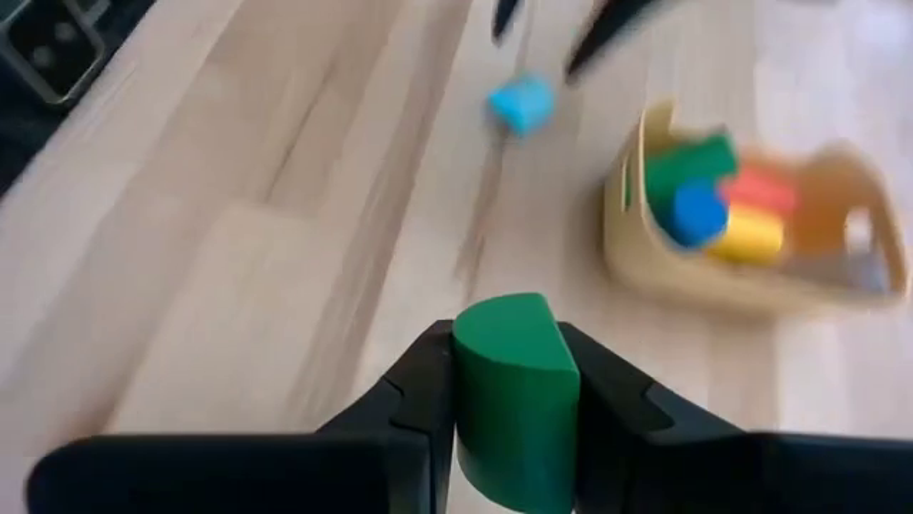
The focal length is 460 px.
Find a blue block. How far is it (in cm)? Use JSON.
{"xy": [521, 102], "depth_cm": 29.6}
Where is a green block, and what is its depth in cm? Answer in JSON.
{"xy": [518, 376], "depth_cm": 7.7}
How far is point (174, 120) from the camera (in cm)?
25.3
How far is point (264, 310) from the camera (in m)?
0.224
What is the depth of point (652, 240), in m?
0.219
